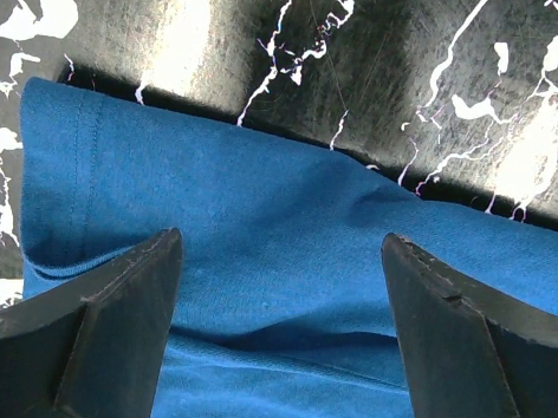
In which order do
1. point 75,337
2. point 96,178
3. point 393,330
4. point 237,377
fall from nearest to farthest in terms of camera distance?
point 75,337 < point 96,178 < point 393,330 < point 237,377

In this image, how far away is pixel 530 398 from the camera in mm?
62

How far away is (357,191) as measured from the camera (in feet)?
0.58

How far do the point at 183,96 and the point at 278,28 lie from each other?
0.04m

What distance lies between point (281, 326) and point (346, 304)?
30mm

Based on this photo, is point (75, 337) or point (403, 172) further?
point (403, 172)

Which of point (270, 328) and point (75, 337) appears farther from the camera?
point (270, 328)

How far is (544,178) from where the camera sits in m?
0.18

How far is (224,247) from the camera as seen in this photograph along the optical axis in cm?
18.9

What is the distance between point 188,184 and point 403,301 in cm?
9.4

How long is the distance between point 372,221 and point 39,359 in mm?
130

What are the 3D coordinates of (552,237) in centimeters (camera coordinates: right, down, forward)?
(10.8, 1.1, 18.0)

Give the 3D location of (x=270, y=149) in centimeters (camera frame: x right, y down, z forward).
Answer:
(-0.3, -2.3, 17.6)

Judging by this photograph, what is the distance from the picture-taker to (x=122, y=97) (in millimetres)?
174

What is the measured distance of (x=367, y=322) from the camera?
7.86 inches

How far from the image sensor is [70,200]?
0.592 feet

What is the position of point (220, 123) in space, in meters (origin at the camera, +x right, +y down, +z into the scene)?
(-0.022, -0.032, 0.173)

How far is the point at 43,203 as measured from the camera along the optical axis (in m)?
0.18

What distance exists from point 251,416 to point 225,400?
18 mm

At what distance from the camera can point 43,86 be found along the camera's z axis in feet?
0.51

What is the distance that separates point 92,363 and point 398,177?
0.442 ft

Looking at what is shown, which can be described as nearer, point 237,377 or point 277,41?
point 277,41

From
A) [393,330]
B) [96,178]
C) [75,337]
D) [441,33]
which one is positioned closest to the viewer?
[75,337]
